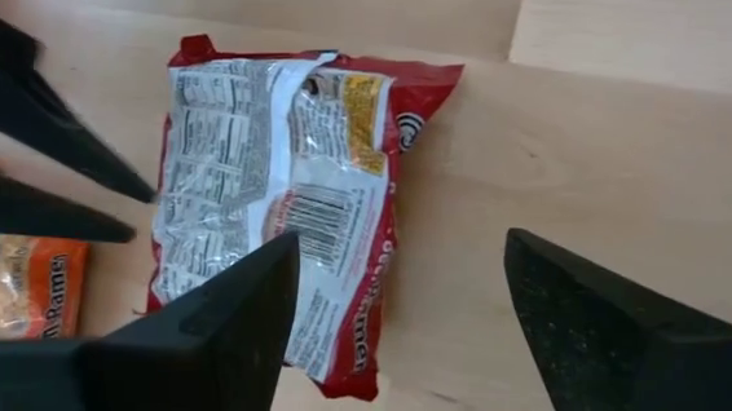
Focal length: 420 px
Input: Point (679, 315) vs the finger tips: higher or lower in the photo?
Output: lower
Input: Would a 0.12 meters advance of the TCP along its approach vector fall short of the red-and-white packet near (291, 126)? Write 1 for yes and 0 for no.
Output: 0
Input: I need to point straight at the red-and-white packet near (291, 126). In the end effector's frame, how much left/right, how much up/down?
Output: left 0.036 meters, up 0.021 meters
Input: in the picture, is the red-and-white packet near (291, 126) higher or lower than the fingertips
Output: higher
